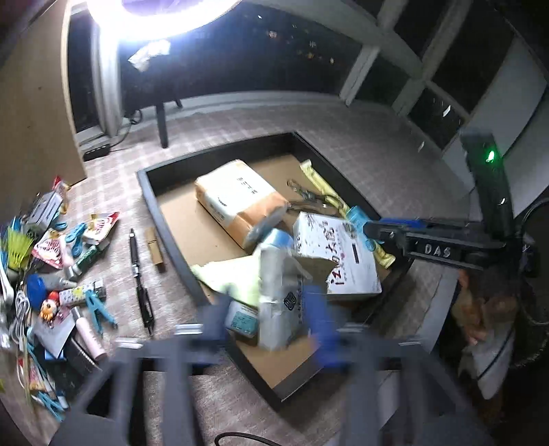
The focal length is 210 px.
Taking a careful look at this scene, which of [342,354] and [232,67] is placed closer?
[342,354]

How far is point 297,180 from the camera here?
1.282 ft

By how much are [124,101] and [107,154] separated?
0.130 metres

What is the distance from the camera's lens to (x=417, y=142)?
2.838ft

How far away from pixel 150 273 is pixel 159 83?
31.8cm

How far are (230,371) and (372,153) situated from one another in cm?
65.1

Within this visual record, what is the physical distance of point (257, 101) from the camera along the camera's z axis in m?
0.533

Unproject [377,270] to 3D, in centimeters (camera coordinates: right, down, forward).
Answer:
(18.6, 6.9, 33.2)

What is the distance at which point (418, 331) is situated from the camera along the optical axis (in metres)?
0.296

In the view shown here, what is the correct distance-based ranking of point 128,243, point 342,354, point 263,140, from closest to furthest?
point 342,354
point 128,243
point 263,140

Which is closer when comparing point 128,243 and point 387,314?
point 128,243

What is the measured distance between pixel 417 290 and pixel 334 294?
0.242 metres

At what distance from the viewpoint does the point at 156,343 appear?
0.204ft

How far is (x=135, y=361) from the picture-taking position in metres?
0.053

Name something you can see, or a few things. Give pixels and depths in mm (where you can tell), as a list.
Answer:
- black tray [165,233]: 222 mm
- brown-and-white package [237,199]: 271 mm
- green cloth [233,278]: 242 mm
- black pen [137,268]: 233 mm
- crumpled white packet [278,302]

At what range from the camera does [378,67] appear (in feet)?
2.212

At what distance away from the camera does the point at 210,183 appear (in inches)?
10.95

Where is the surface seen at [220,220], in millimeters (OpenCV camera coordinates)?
(-69, -15, 278)
